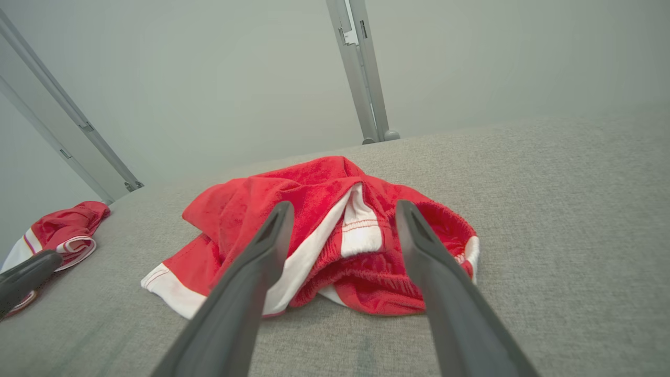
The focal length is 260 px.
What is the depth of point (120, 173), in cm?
96.0
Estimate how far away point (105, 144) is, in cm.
90.9
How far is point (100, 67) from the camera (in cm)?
72.1
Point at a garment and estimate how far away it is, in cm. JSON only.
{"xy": [333, 194], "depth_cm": 16.0}
